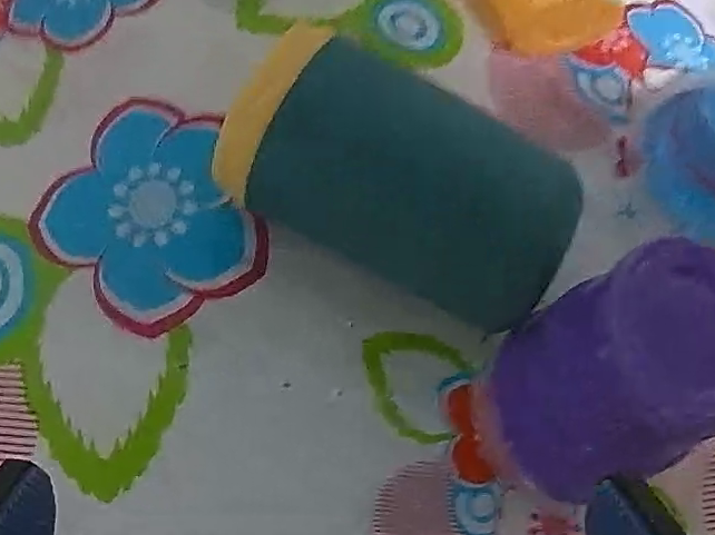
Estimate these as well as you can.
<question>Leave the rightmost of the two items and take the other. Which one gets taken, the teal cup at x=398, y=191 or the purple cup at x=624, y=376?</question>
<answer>the teal cup</answer>
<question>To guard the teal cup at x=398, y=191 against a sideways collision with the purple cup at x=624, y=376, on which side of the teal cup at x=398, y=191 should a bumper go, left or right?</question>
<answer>right</answer>
